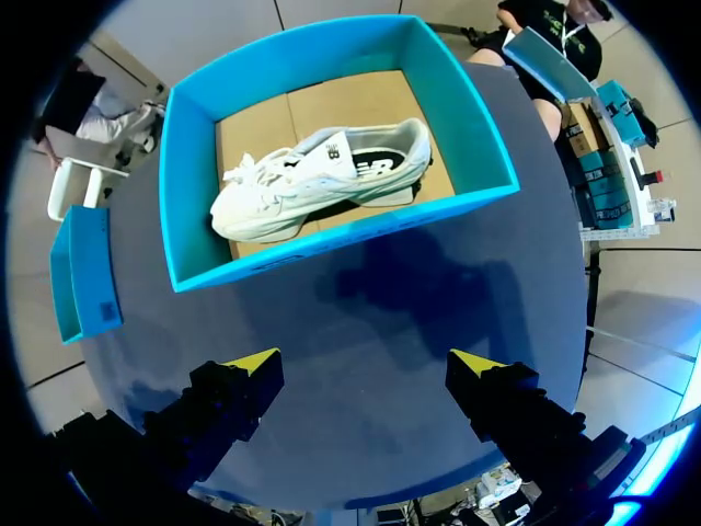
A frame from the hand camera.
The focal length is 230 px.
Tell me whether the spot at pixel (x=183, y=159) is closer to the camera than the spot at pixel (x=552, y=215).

yes

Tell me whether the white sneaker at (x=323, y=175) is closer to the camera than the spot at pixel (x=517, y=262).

yes

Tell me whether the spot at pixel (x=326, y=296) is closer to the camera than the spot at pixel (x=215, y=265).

no

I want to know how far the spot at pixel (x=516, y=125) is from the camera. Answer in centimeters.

The spot at pixel (x=516, y=125) sits about 32.2cm away.

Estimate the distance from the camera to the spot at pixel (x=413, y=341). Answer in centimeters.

Close to 33.2cm.

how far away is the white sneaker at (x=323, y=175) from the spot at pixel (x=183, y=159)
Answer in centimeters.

My estimate is 21.2cm.

